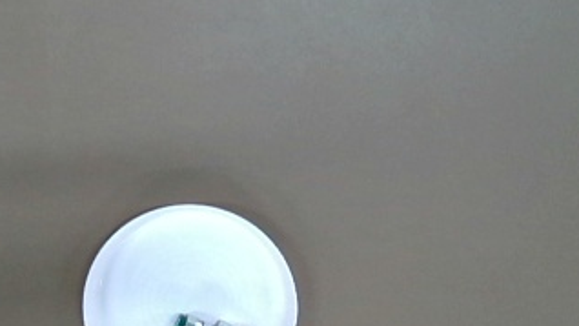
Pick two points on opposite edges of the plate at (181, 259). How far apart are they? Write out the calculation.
Actual size ≈ 18.1 cm
Opposite edges: (84, 307), (295, 307)
Size in the image = 295 − 84 = 211 px
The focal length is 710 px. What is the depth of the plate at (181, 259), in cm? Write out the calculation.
Distance from the camera = focal length × actual size / size in the image = 710 × 18.1 / 211 = 60.9 cm
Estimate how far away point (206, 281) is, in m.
0.61
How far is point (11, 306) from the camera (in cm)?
62.3
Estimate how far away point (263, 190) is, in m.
0.60
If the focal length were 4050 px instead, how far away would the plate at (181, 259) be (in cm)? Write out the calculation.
Distance from the camera = focal length × actual size / size in the image = 4050 × 18.1 / 211 = 347.4 cm
